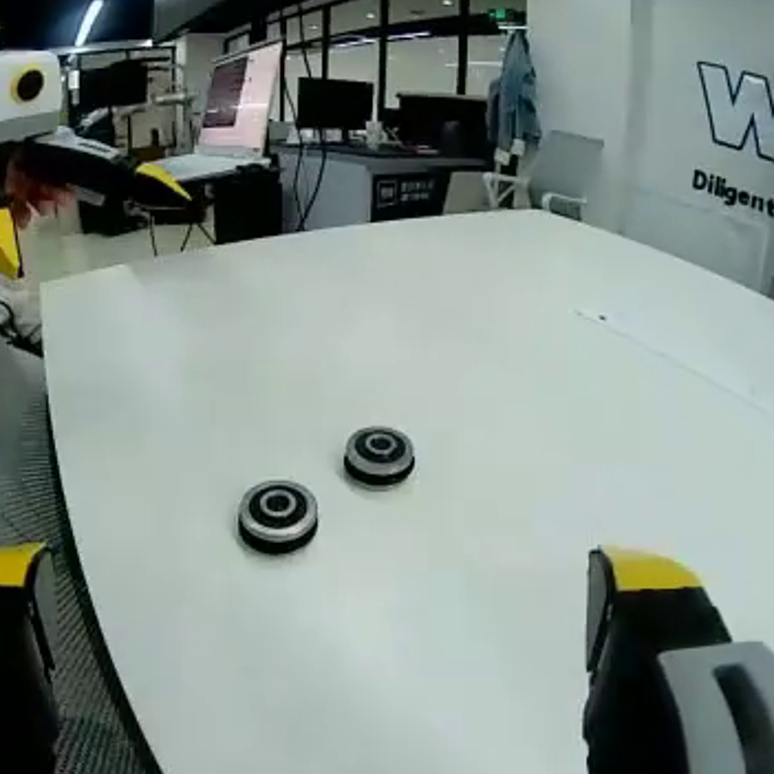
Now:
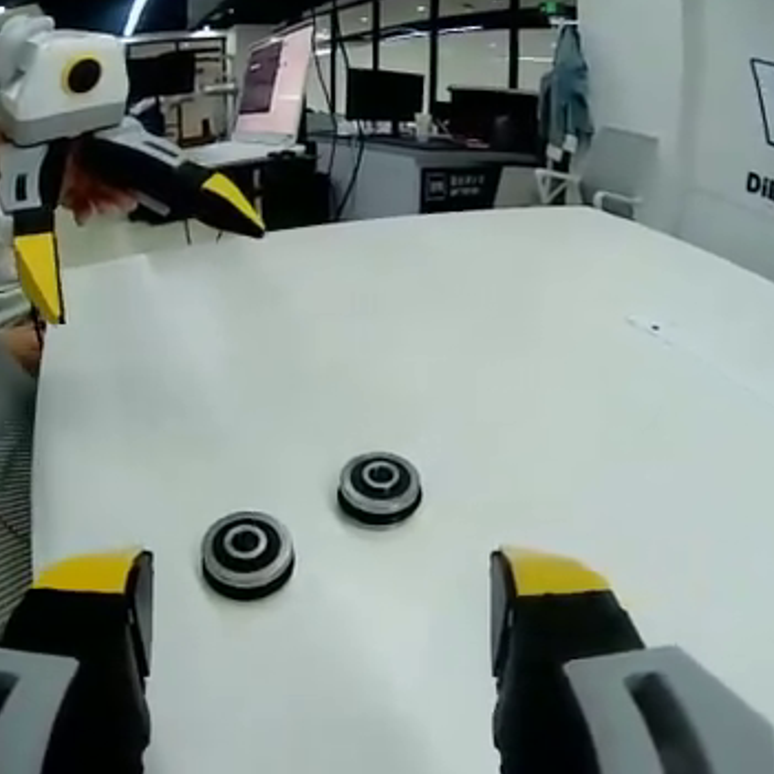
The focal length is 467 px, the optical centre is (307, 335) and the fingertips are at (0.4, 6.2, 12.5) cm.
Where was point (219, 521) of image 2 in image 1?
[253, 488]
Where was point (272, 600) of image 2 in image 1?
[302, 553]
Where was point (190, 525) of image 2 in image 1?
[223, 495]
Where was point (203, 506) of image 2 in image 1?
[227, 478]
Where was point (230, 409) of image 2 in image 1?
[235, 397]
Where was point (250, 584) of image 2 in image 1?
[284, 538]
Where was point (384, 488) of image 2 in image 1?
[384, 454]
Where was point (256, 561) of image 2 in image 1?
[287, 519]
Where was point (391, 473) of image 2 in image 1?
[389, 442]
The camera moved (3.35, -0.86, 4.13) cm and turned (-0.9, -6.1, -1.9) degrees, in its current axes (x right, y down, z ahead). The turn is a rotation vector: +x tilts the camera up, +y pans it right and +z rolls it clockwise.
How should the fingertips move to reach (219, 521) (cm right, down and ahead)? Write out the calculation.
Match in image 1: (253, 488)
Lens distortion: small
With the camera's turn undone = (253, 488) rotated by (0.9, 6.1, 1.9) degrees = (298, 478)
Shift in x = 298 - 219 = 79 px
Pixels from centre = 298 - 307 = -9 px
Depth = (focal length · move right - pixels from centre · move ahead) / shift = (467 · 3.35 - (-9) · 4.13) / 79 = (1564.45 - (-37.17)) / 79 = 1601.62 / 79 = 20.3 cm
Right of the camera ≈ -4.1 cm
Down from the camera ≈ 8.7 cm
From the fingertips = (right, down, depth) - fingertips = (-4.1, 8.7, 20.3) - (0.4, 6.2, 12.5) = (-4.5, 2.5, 7.8) cm
Would closing now pinch that exact spot? no
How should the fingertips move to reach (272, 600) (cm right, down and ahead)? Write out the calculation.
Match in image 1: (302, 553)
Lens distortion: large, but it has little effect on this depth
With the camera's turn undone = (302, 553) rotated by (0.9, 6.1, 1.9) degrees = (345, 545)
Shift in x = 345 - 272 = 73 px
Pixels from centre = 345 - 307 = 38 px
Depth = (focal length · move right - pixels from centre · move ahead) / shift = (467 · 3.35 - 38 · 4.13) / 73 = (1564.45 - 156.94) / 73 = 1407.51 / 73 = 19.3 cm
Right of the camera ≈ -1.6 cm
Down from the camera ≈ 12.4 cm
From the fingertips = (right, down, depth) - fingertips = (-1.6, 12.4, 19.3) - (0.4, 6.2, 12.5) = (-2.0, 6.2, 6.8) cm
Would closing now pinch that exact spot? no
